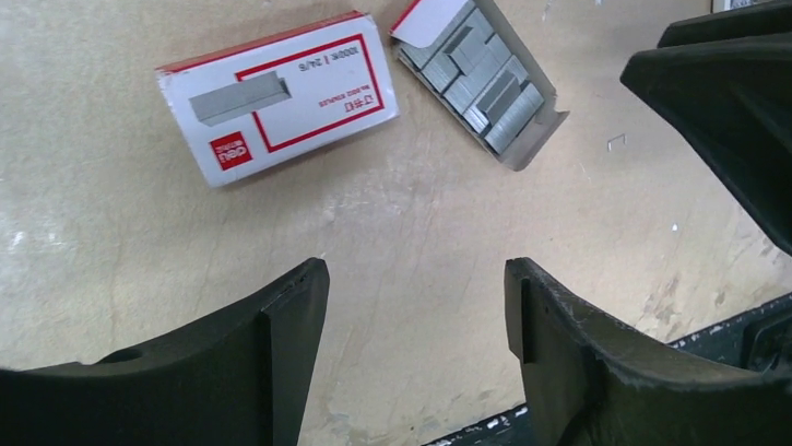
The breadth of the box located at (280,94) is about 3.8 centimeters.
The camera sees the box located at (280,94) at a depth of 14.9 centimeters.
